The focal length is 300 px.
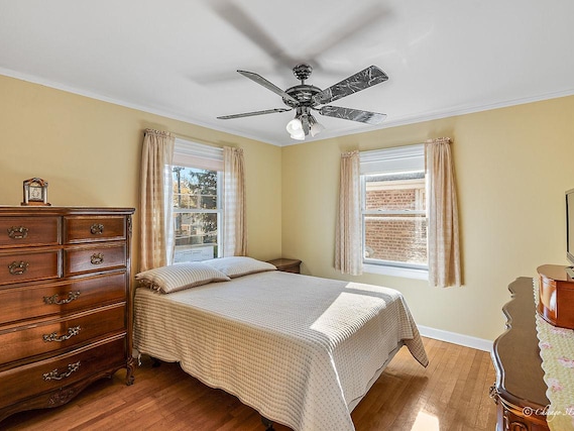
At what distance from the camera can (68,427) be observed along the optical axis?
1985 mm

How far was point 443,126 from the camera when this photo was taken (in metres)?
3.29

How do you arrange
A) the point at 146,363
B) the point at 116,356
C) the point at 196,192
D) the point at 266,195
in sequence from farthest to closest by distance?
the point at 266,195, the point at 196,192, the point at 146,363, the point at 116,356

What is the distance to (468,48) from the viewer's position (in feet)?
6.59

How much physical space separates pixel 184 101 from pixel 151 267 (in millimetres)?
1719

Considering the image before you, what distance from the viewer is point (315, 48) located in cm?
200

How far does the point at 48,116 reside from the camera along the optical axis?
2.55m

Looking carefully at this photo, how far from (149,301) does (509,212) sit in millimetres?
3538

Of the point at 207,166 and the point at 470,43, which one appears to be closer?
the point at 470,43

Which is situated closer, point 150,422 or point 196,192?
point 150,422

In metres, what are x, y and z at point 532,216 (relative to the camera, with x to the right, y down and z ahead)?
(2.34, 0.01, 2.83)

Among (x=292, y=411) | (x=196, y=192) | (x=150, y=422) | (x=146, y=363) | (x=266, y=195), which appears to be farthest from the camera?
(x=266, y=195)

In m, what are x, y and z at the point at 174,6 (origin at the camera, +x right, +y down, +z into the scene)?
(-0.61, -1.13, 1.62)

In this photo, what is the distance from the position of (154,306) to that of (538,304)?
270 centimetres

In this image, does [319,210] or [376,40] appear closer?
[376,40]

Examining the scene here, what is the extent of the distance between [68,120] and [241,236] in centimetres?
220

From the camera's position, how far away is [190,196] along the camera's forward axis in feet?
11.9

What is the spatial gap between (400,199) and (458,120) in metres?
1.05

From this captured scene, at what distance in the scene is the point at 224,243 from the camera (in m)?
3.84

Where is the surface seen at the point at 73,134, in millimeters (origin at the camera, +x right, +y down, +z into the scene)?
(-1907, -719, 2677)

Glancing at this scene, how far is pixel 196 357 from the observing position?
87.3 inches

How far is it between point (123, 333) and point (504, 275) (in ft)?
11.8

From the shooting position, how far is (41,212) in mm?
2008
